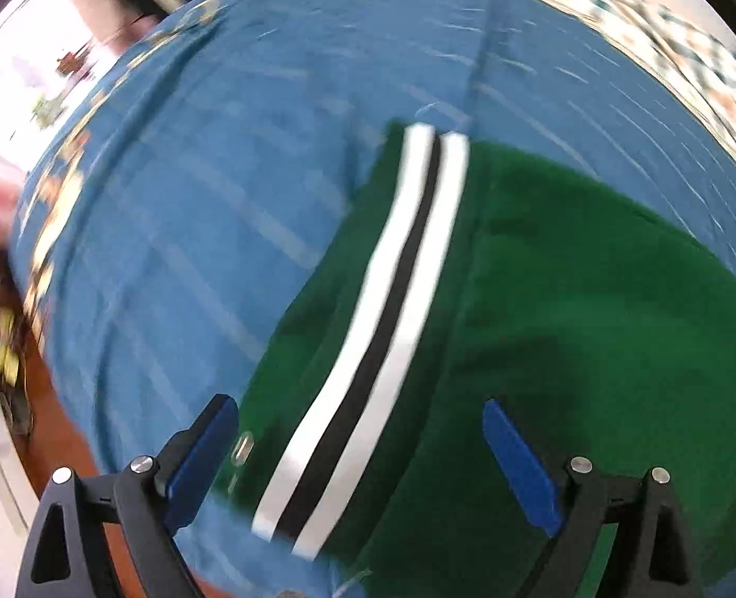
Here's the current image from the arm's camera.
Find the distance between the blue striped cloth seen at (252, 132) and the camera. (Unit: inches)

9.2 inches

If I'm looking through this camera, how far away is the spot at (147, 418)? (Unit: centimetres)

18.2 centimetres

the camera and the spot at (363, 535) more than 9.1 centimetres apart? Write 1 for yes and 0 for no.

1

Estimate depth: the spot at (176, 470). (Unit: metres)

0.061 metres

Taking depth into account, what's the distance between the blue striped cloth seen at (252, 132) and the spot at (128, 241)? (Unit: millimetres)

143 millimetres

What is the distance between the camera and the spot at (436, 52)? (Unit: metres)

0.243 metres

